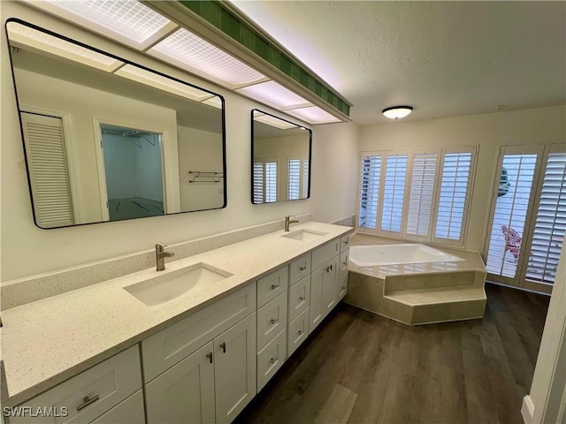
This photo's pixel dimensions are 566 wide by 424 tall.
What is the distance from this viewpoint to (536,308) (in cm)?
262

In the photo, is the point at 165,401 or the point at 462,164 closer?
the point at 165,401

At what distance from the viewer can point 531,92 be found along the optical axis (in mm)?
2285

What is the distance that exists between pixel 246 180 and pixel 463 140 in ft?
10.5

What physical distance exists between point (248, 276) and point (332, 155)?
2.50 m

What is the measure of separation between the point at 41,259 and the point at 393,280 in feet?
9.04

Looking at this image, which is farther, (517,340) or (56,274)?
(517,340)

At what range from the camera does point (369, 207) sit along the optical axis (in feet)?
13.3

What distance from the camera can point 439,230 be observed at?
3.50 m

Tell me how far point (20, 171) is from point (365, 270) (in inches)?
108

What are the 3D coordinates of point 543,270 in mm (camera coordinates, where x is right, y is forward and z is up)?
(3248, 2879, -733)

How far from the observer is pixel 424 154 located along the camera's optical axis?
3475 millimetres

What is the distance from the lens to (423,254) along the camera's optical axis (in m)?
3.36

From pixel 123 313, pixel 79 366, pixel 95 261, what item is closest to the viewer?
pixel 79 366

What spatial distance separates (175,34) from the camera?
3.58 ft

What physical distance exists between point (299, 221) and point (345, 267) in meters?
0.71

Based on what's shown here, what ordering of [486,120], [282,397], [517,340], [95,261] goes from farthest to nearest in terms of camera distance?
[486,120] > [517,340] > [282,397] > [95,261]

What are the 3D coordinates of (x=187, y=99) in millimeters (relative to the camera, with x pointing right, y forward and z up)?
(-601, 1460, 713)

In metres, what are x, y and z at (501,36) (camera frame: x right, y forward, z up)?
(1.33, 1.40, 1.06)

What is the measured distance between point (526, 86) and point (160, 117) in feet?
10.3

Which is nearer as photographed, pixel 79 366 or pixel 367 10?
pixel 79 366

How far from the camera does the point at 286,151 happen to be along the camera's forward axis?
2.38 metres

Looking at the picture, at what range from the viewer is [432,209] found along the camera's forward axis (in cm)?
351
